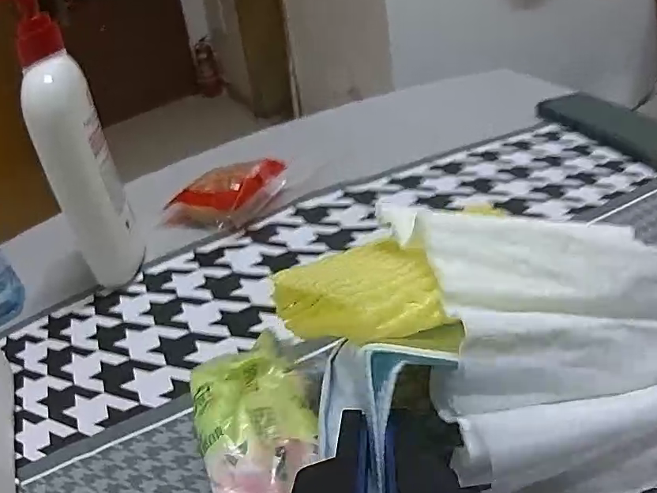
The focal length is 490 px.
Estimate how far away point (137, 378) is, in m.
0.219
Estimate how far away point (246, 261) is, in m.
0.282
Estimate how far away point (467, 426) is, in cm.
11.5
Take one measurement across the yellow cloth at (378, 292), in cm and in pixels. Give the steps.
Real size: about 4.7 cm
Opposite edges: (283, 321), (435, 276)
Apparent size = sqrt((435 - 283)^2 + (321 - 276)^2) = 159 px
